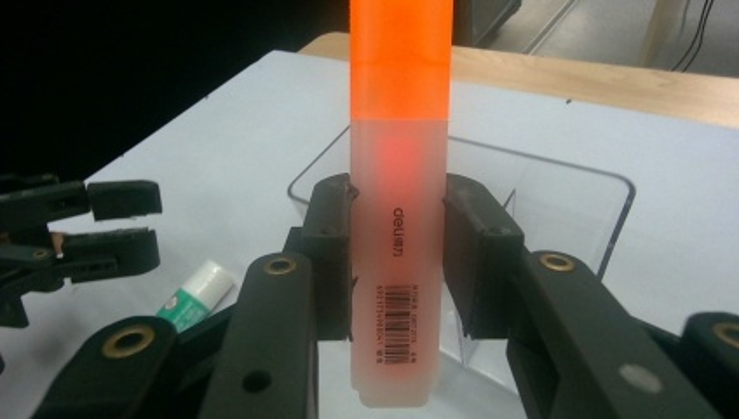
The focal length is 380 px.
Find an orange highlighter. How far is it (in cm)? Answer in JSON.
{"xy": [401, 28], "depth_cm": 7.6}
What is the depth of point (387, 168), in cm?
8.2
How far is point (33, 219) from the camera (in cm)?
21.9
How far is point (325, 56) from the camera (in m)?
0.526
